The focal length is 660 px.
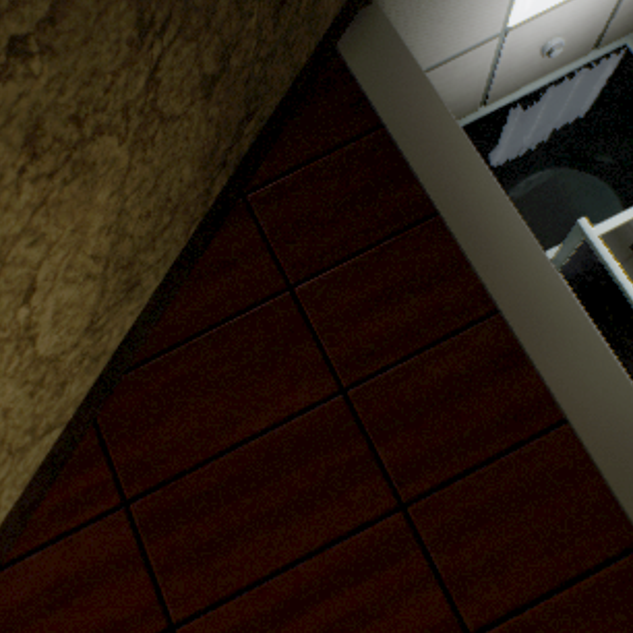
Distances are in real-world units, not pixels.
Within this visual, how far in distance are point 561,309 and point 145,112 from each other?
181 cm

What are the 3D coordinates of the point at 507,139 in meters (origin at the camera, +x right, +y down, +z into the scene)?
(1.48, -1.39, 5.08)

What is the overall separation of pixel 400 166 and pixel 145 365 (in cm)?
144

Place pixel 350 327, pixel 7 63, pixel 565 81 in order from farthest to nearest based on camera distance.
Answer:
pixel 565 81 > pixel 350 327 > pixel 7 63

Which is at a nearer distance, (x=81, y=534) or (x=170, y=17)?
(x=170, y=17)

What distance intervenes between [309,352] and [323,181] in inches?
31.3

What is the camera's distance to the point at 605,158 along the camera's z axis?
4982mm

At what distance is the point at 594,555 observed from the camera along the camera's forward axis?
8.48 ft

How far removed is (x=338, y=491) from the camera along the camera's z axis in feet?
8.88

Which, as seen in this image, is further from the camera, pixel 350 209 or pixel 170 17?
pixel 350 209

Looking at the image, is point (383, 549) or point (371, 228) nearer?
point (383, 549)

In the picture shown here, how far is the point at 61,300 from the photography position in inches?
83.5

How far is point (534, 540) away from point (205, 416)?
1.37m

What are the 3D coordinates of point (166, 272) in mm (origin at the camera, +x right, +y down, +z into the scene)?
(-627, -196, 2726)

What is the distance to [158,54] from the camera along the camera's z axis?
1.89 metres

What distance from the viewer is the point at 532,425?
106 inches

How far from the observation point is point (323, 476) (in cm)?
272

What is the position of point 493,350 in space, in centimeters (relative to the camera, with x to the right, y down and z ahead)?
(72, 13, 278)

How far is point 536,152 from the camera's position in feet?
16.5

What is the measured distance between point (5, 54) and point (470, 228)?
200 centimetres

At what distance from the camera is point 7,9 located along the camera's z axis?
1.34 m

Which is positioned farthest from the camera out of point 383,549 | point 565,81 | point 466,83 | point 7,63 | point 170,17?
point 565,81

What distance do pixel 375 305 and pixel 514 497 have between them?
3.04 feet
